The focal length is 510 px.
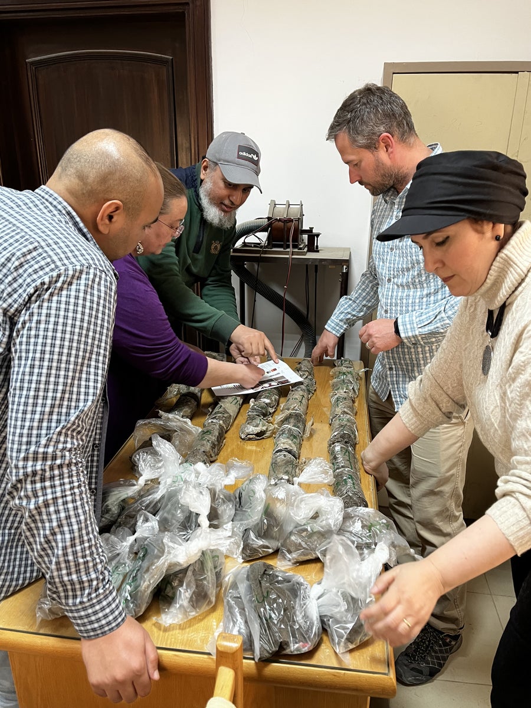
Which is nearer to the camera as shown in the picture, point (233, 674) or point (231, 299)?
point (233, 674)

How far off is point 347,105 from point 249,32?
120 cm

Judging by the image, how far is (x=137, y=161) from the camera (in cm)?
98

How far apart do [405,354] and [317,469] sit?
67 cm

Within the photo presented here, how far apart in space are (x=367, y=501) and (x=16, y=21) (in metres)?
3.30

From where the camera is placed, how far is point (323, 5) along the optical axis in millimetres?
2561

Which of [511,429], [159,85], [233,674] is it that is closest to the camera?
[233,674]

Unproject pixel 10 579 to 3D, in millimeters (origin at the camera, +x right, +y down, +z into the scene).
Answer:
(-499, 441, 995)

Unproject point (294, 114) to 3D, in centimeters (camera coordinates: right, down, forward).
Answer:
(15, -129, 275)

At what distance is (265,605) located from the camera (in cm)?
92

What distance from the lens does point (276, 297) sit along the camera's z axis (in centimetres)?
297

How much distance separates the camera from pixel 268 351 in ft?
7.01

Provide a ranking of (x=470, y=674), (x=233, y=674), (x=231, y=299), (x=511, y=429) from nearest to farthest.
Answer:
(x=233, y=674) → (x=511, y=429) → (x=470, y=674) → (x=231, y=299)

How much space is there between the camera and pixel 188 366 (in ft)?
5.52

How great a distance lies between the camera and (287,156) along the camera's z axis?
282cm

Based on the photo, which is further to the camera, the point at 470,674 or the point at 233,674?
the point at 470,674

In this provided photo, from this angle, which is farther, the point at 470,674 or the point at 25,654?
the point at 470,674

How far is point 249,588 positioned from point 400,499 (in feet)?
4.44

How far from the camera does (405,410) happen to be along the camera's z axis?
134cm

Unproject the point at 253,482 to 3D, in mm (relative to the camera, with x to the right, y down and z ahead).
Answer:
(-28, 311, 1227)

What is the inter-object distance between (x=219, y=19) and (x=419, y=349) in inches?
82.5

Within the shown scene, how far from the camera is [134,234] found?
103 cm

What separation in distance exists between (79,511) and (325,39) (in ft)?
8.73
